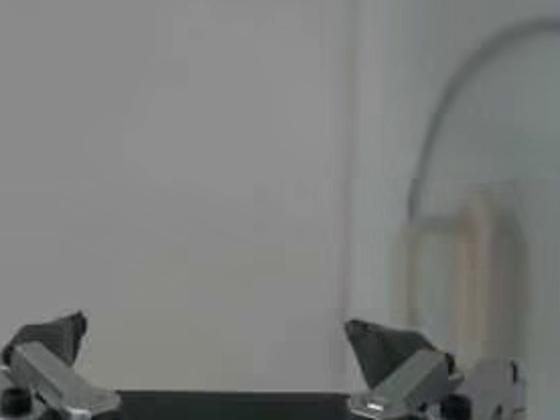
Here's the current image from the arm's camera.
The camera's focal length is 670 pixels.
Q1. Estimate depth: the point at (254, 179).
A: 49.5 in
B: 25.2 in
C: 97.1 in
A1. B

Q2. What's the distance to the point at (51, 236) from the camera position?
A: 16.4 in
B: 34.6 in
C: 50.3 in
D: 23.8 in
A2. D

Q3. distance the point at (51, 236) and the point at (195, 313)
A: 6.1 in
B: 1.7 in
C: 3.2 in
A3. A

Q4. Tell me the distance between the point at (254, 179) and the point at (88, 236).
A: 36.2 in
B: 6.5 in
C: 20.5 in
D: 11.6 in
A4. B

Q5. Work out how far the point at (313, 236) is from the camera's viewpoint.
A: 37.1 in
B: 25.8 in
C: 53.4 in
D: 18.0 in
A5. B

